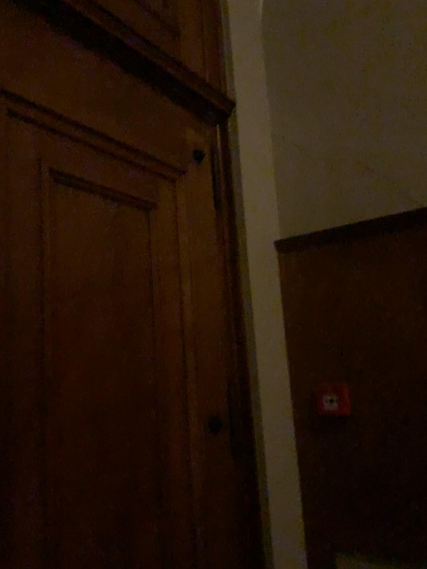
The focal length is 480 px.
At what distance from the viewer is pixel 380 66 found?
2172mm

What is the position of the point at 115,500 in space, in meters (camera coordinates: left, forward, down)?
(0.29, 1.41, 0.66)

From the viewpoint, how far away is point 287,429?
7.09ft

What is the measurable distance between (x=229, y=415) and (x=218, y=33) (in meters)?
1.78

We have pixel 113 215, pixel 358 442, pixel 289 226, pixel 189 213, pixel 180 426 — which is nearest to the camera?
pixel 113 215

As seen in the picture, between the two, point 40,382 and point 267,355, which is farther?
point 267,355

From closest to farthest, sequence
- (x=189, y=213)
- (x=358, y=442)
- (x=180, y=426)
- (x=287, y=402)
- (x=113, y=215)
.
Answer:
(x=113, y=215), (x=180, y=426), (x=189, y=213), (x=358, y=442), (x=287, y=402)

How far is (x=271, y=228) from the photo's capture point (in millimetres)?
2291

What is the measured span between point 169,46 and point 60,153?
84 cm

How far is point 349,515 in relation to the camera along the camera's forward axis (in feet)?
6.64

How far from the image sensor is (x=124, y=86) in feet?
5.63

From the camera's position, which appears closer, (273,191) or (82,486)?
(82,486)

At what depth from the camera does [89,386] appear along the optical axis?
1.39 meters

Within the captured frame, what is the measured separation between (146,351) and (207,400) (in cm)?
36

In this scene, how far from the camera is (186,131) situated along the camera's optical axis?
1.98m

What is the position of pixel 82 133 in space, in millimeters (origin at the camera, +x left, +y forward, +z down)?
(405, 1479, -451)

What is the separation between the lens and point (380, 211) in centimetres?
212

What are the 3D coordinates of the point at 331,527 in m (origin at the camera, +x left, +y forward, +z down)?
(-0.52, 2.06, 1.08)

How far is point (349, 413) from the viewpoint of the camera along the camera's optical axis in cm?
206

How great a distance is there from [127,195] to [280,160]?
3.49ft

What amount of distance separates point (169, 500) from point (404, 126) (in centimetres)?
179

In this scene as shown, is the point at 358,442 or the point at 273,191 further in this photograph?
the point at 273,191

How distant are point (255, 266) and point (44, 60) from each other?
1.16 metres
